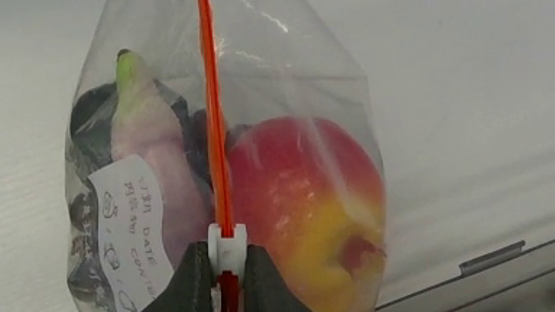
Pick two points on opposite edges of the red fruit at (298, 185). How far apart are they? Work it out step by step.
Physical size ~ 8.2 cm
Edge pixels: (250, 129), (380, 281)
Apparent size = sqrt((380 - 250)**2 + (281 - 129)**2) = 200 px
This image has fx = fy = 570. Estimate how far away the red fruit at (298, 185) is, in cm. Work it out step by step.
Depth = focal length * physical size / apparent size = 570 * 8.2 / 200 = 23.4 cm
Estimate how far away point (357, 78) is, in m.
0.386
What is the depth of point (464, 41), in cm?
41.0
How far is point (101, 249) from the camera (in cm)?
21.5
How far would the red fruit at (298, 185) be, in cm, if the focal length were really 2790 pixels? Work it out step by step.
Depth = focal length * physical size / apparent size = 2790 * 8.2 / 200 = 114.4 cm
